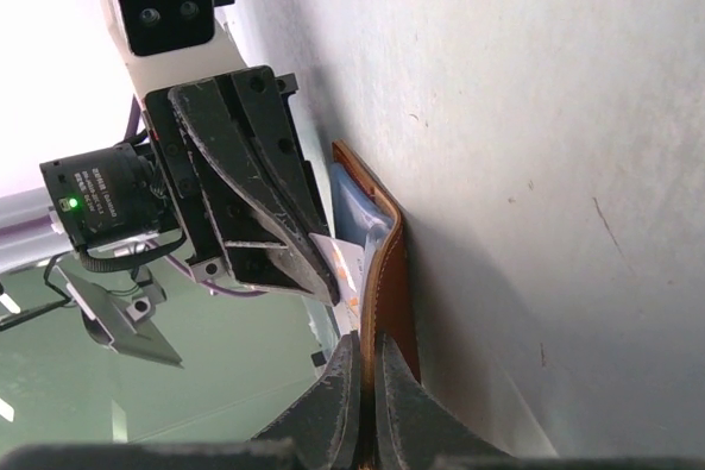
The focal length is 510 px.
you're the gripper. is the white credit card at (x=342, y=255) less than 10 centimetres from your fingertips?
Yep
